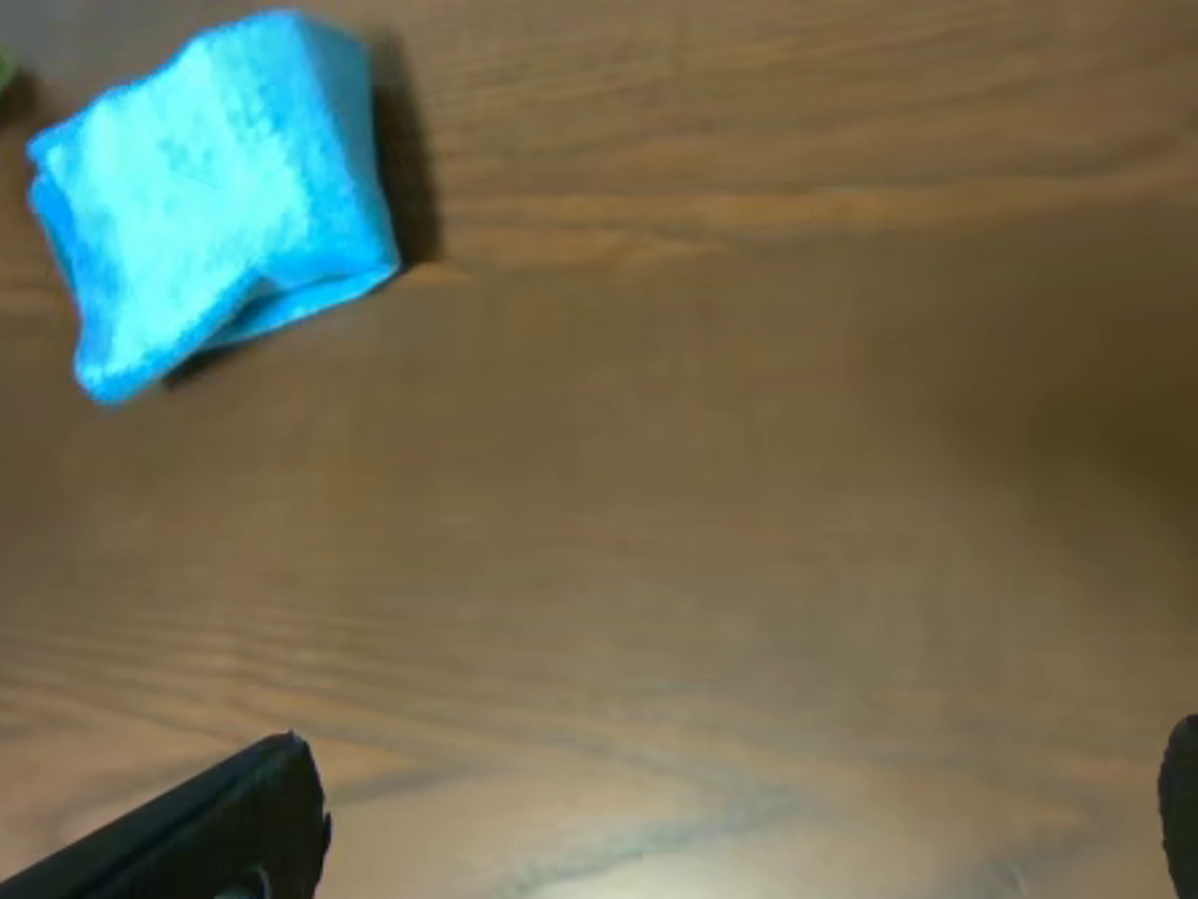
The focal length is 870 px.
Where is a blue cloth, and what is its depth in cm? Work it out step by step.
Position in the image: (204, 196)
Endpoints: (159, 74), (272, 330)
Apparent size = sqrt((272 - 159)^2 + (330 - 74)^2) = 280 px
Real size ≈ 10.7 cm
Depth = focal length * real size / apparent size = 870 * 10.7 / 280 = 33.2 cm
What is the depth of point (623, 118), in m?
0.335
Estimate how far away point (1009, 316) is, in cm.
26.8
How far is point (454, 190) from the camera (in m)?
0.352
